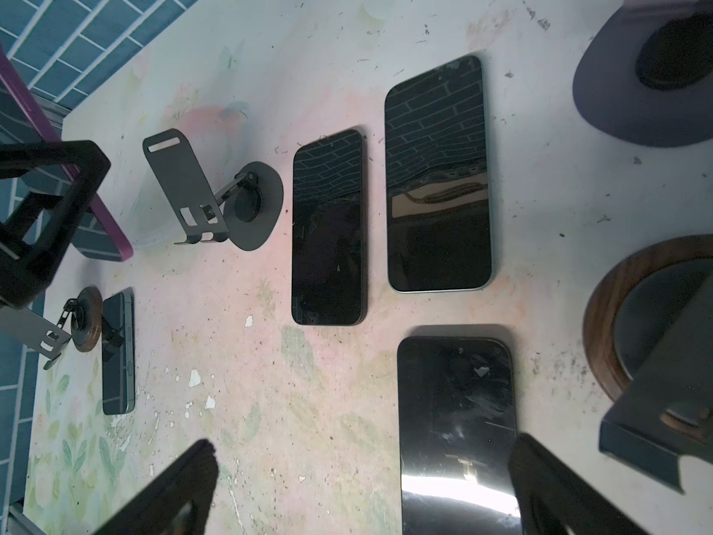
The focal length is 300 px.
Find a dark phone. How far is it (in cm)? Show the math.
Location: (329, 236)
Endpoints: (328, 137), (328, 324)
Apparent size = 324 − 137 = 187 px
Physical size ≈ 14.7 cm
Depth = focal length × physical size ÷ apparent size = 300 × 14.7 ÷ 187 = 23.6 cm
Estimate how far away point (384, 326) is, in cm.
22.4
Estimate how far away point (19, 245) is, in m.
0.138
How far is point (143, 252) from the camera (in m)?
0.406
